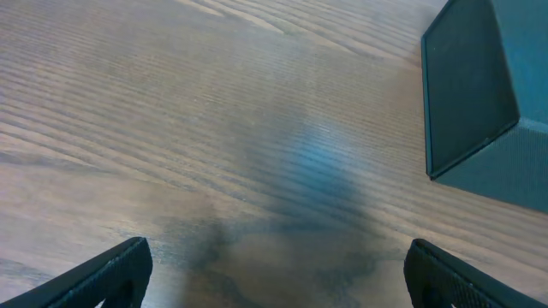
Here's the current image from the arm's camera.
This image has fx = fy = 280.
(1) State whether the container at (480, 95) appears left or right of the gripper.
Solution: That's right.
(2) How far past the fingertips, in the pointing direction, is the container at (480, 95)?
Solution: Around 117 millimeters forward.
